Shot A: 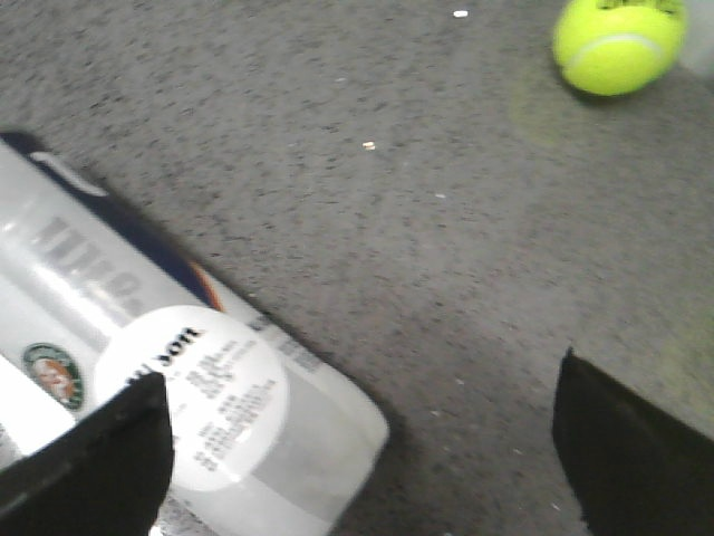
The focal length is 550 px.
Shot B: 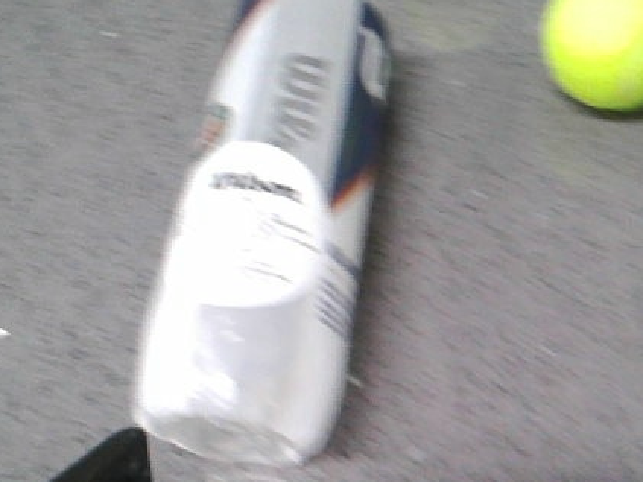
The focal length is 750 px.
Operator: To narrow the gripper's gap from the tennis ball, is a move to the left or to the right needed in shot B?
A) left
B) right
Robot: B)
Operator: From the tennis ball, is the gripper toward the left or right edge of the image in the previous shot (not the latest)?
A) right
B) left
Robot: B)
